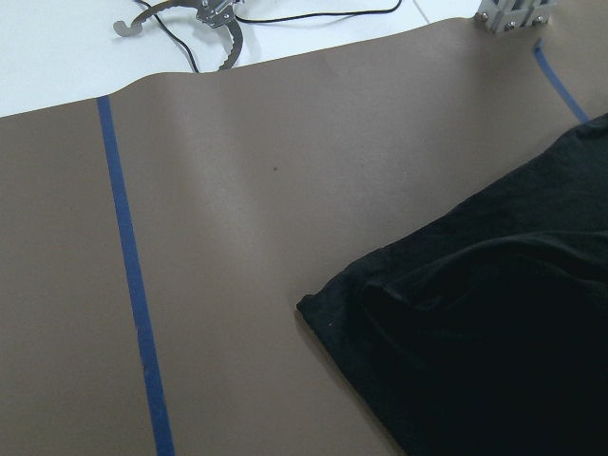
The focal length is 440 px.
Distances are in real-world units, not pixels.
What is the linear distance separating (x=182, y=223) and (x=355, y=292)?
0.14 m

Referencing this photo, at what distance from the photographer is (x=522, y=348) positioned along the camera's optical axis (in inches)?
10.13

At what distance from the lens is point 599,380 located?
0.24 metres

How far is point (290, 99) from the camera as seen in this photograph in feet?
1.27

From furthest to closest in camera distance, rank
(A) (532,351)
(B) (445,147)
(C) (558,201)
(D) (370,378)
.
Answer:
(B) (445,147) > (C) (558,201) > (D) (370,378) > (A) (532,351)

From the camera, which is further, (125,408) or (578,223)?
(578,223)

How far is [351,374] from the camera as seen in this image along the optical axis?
28.2 centimetres

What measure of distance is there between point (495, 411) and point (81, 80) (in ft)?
1.79

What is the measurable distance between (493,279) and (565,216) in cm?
12.0

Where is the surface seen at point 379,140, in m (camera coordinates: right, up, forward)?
(0.063, 0.076, 0.372)

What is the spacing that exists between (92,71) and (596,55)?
551mm

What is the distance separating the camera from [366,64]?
41.0cm

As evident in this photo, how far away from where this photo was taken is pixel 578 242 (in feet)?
0.85

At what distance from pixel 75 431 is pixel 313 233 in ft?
0.65

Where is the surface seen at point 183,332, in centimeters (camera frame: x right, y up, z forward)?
(-8.0, -6.8, 29.4)

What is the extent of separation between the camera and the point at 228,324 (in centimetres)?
29.7

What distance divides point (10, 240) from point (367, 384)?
0.27 m

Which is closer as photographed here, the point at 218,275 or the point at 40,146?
the point at 218,275

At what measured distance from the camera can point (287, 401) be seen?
277 millimetres

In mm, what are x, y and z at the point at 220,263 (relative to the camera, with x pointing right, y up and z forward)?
(-60, -24, 317)

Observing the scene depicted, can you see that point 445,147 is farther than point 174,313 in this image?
Yes

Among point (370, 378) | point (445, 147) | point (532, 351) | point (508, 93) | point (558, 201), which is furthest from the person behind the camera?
point (508, 93)

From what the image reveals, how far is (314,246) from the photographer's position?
0.33 m
